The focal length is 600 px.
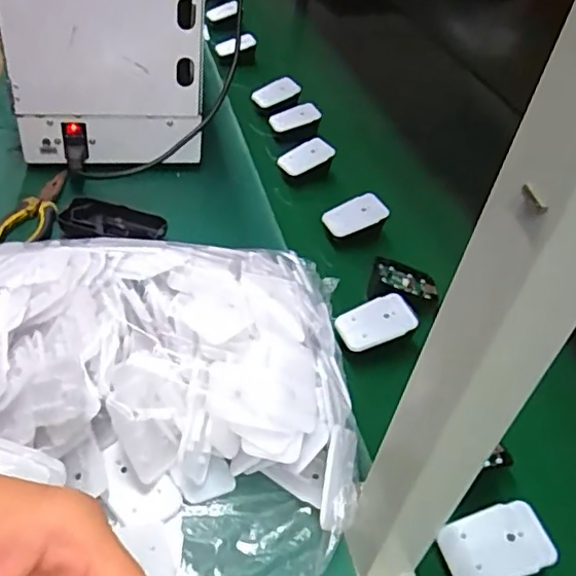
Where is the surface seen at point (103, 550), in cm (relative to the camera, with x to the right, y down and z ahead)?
(-6.1, 8.6, 19.6)

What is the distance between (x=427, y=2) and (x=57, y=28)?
43.70 inches

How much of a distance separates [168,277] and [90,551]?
1.073ft

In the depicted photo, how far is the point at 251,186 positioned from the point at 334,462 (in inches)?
16.78

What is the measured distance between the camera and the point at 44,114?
2.194 feet

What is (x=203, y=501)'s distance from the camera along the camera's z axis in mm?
430

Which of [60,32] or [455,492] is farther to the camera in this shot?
[60,32]

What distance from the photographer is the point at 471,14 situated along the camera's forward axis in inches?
57.62

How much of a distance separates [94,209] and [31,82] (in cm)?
16.2

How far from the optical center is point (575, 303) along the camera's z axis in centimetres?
24.5

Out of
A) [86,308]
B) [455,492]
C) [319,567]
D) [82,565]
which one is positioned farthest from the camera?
[86,308]

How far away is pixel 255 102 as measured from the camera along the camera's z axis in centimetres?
90.4

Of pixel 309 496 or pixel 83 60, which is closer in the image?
pixel 309 496

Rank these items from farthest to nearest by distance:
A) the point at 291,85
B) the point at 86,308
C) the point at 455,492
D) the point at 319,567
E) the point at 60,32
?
the point at 291,85, the point at 60,32, the point at 86,308, the point at 319,567, the point at 455,492

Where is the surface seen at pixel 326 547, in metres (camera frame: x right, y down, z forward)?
(0.025, 0.173, 0.409)

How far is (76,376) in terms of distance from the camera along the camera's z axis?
1.326 ft

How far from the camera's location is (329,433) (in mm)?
429

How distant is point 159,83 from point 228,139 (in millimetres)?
153

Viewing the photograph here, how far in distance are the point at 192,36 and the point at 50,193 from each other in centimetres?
24.1

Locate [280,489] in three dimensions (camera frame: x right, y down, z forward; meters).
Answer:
(-0.007, 0.147, 0.444)

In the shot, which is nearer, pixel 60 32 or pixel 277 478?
pixel 277 478

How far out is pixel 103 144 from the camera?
708mm

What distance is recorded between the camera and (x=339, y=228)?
0.69 meters
